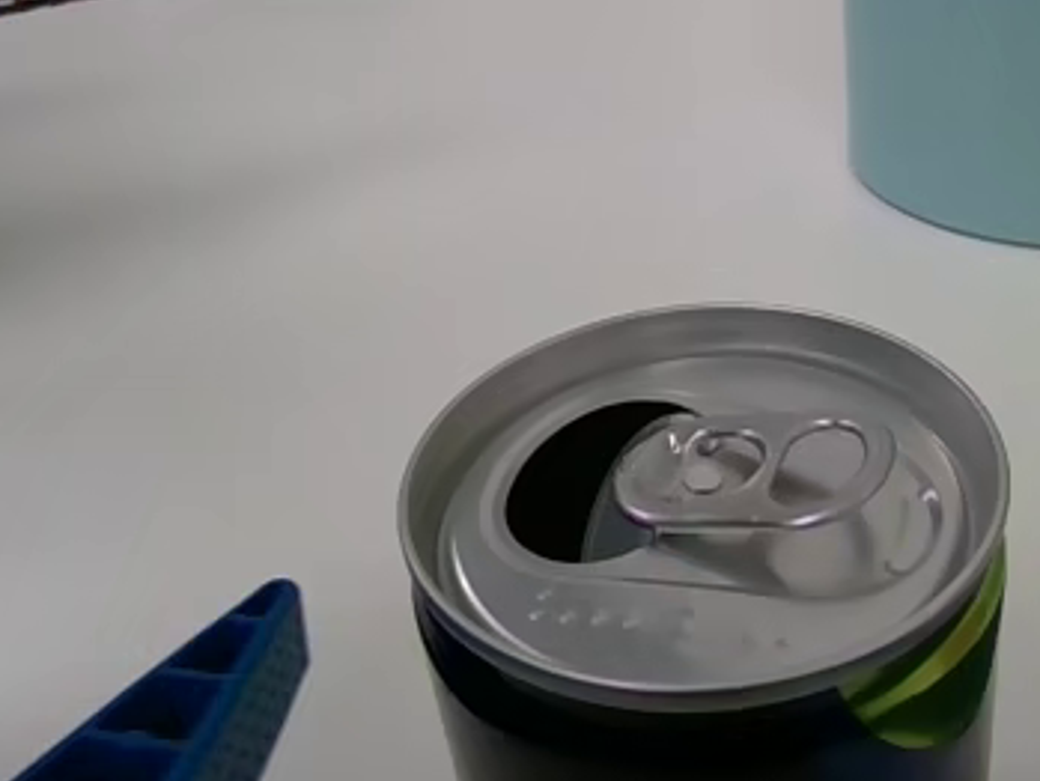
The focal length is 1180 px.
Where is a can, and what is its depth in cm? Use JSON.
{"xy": [704, 710], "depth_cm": 8.0}
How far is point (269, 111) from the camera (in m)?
0.506
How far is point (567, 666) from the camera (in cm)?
8.3
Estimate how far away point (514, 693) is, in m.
0.085
